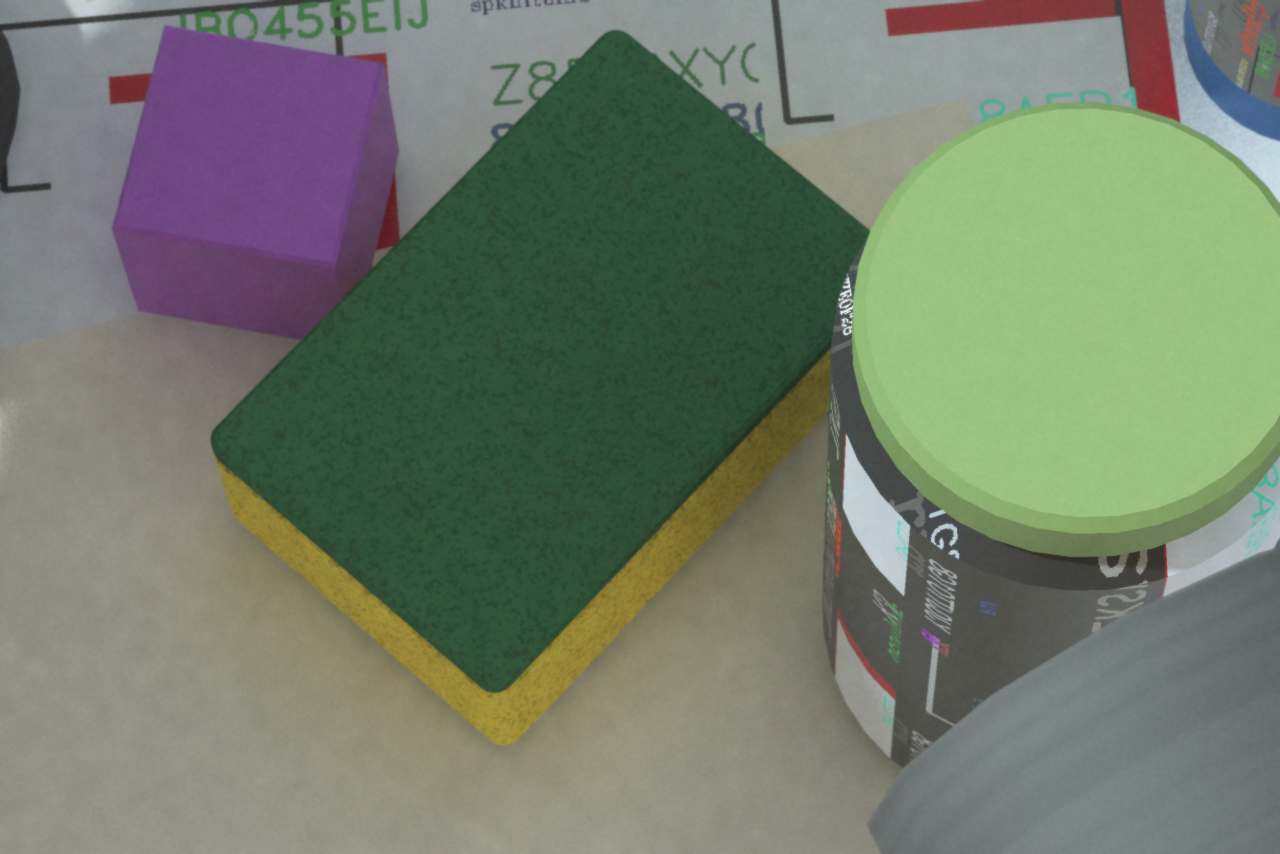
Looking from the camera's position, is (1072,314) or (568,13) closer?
(1072,314)

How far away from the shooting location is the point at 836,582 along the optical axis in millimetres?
838

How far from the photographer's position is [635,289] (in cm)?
87.7

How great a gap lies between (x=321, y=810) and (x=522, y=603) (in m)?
0.061

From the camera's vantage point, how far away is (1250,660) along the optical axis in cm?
45.1

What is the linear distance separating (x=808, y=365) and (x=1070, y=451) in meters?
0.136

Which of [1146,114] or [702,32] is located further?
[702,32]

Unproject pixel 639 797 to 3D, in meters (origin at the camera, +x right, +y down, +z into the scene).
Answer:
(0.000, 0.068, 0.885)

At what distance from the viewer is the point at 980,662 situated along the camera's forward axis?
31.47 inches

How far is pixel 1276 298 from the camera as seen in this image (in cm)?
75.1

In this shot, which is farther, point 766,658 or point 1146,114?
point 766,658

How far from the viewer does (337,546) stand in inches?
33.92

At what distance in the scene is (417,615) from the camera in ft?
2.811

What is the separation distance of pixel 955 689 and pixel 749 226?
10.7 centimetres

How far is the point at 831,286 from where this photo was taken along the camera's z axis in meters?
0.877

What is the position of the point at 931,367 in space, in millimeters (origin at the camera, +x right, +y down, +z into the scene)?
(45, -9, 748)

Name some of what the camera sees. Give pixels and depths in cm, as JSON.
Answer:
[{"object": "sponge", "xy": [549, 386], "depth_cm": 87.1}, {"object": "jar", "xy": [1043, 404], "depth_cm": 74.5}]

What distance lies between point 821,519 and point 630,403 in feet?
0.174
